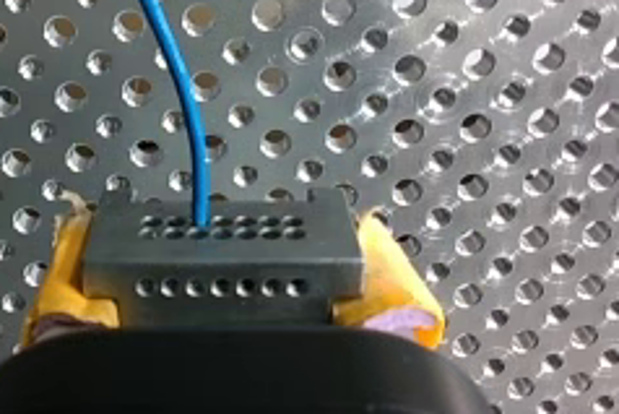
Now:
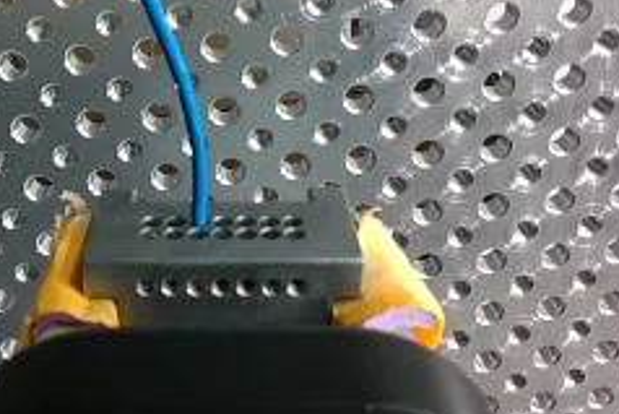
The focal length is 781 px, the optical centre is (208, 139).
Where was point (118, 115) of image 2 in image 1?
[107, 151]
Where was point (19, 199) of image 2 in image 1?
[8, 230]
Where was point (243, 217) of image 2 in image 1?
on the gripper
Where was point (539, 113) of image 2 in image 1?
[514, 154]
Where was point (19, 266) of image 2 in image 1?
[6, 296]
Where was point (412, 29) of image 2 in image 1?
[393, 73]
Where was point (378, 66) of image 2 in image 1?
[360, 107]
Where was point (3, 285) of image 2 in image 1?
out of view
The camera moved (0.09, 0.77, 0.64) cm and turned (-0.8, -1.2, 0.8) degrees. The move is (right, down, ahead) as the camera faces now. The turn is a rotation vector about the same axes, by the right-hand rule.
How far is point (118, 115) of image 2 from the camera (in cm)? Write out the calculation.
Same point in image 1: (107, 151)
Lens distortion: small
Corrected for the turn = (107, 151) rotated by (0.8, 1.2, -0.8) degrees = (124, 141)
Disparity in y = 141 - 115 = 26 px
Pixels from centre = 141 - 139 = 2 px
Depth = (focal length * move down - pixels from centre * move ahead) / disparity = (781 * 0.77 - 2 * 0.64) / 26 = (601.37 - 1.28) / 26 = 600.09 / 26 = 23.1 cm
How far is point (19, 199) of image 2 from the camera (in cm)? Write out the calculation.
Same point in image 1: (8, 230)
Lens distortion: small
Corrected for the turn = (8, 230) rotated by (0.8, 1.2, -0.8) degrees = (27, 221)
Disparity in y = 221 - 199 = 22 px
Pixels from centre = 221 - 139 = 82 px
Depth = (focal length * move down - pixels from centre * move ahead) / disparity = (781 * 0.77 - 82 * 0.64) / 22 = (601.37 - 52.48) / 22 = 548.89 / 22 = 24.9 cm
